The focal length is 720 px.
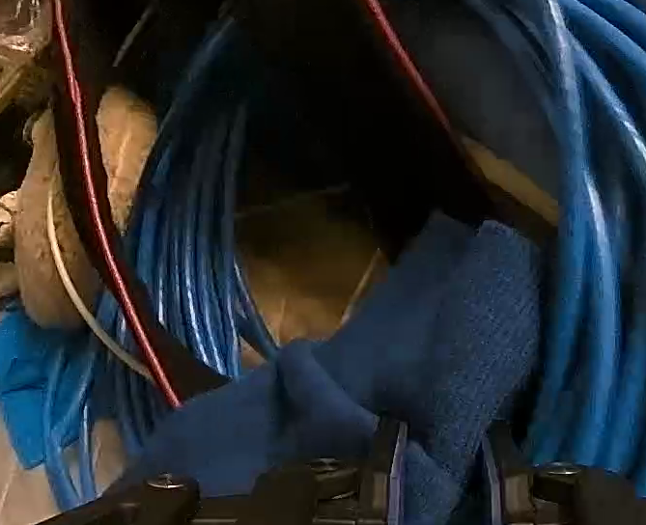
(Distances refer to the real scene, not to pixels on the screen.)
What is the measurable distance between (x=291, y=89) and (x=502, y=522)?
16.3cm

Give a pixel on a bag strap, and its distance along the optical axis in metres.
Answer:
(84, 129), 0.251 metres

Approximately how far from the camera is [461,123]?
0.650 feet

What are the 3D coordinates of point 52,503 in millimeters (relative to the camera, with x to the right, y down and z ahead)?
(-119, 101, 285)

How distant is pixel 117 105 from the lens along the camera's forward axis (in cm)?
26.8

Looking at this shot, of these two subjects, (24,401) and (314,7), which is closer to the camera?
(314,7)

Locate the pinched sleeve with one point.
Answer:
(451, 361)

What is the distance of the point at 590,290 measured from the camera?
0.490 feet

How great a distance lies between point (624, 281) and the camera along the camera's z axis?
150 mm

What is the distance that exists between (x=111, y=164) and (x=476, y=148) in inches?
5.36

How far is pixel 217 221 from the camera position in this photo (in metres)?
0.285

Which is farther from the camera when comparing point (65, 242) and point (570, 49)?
point (65, 242)

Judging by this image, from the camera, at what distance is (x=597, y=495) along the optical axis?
8.5 cm

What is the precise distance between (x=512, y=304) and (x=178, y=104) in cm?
16.2

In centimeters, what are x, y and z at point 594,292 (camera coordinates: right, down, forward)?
(5.8, 0.7, 14.9)

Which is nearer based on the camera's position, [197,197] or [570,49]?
[570,49]

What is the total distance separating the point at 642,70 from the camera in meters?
0.147

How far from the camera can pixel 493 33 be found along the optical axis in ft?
0.602

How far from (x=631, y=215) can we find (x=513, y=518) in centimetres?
8.5
